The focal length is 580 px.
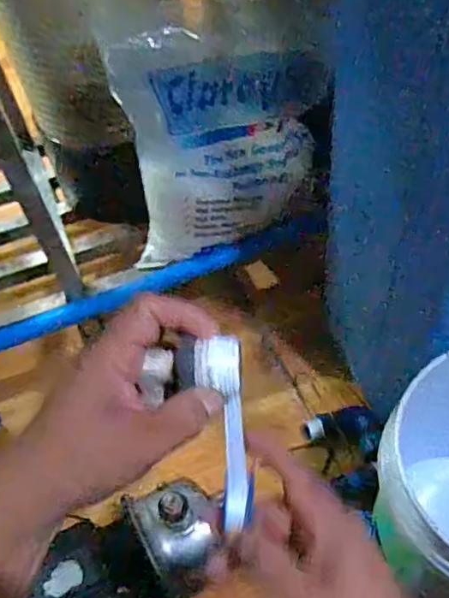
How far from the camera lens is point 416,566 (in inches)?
26.02

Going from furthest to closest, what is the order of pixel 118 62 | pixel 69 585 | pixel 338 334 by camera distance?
pixel 338 334
pixel 118 62
pixel 69 585

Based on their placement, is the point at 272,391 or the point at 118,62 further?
the point at 272,391

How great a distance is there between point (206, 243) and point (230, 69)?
0.251 meters

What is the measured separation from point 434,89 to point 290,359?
1.542 ft

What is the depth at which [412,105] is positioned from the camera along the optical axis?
2.767ft

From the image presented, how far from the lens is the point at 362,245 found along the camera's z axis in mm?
927

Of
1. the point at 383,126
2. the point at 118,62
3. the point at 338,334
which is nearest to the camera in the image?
the point at 118,62

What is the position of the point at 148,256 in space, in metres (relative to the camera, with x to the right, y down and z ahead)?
(-0.123, -0.065, 0.983)

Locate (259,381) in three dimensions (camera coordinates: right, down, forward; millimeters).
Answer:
(64, 152, 1043)

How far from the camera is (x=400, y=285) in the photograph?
2.974 feet

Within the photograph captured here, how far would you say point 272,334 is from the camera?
1068 millimetres

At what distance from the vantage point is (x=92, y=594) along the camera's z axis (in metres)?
0.652

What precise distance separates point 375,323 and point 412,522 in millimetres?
406

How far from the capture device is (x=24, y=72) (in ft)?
3.092

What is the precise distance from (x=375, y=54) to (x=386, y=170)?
0.151 meters

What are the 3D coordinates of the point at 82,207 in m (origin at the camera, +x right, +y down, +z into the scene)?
(-0.247, -0.154, 1.076)

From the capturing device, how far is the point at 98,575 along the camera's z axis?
2.173ft

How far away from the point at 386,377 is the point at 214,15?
1.831 ft

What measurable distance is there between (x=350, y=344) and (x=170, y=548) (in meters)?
0.447

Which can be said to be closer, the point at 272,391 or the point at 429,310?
the point at 429,310

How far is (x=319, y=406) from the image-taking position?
3.172 feet

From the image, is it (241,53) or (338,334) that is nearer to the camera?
(241,53)
